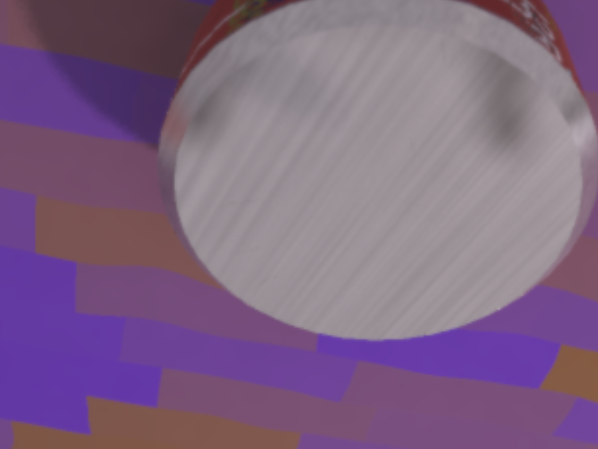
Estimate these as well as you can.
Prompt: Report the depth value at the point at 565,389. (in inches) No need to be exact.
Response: 9

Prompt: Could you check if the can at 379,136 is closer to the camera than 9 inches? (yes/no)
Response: yes

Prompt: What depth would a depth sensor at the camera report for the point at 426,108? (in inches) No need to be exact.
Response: 5

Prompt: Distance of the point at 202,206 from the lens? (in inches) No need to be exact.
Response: 6

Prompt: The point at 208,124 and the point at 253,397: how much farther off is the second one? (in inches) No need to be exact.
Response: 4

